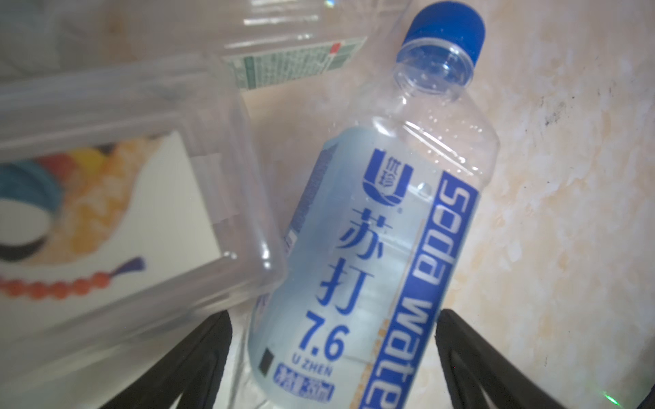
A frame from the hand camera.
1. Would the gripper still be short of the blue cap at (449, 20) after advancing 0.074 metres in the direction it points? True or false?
false
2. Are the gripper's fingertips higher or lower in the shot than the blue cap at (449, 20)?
lower
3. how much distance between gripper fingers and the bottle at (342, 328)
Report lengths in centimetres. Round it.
~3 centimetres
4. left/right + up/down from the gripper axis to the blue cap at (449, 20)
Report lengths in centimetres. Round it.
5 centimetres right and 11 centimetres up
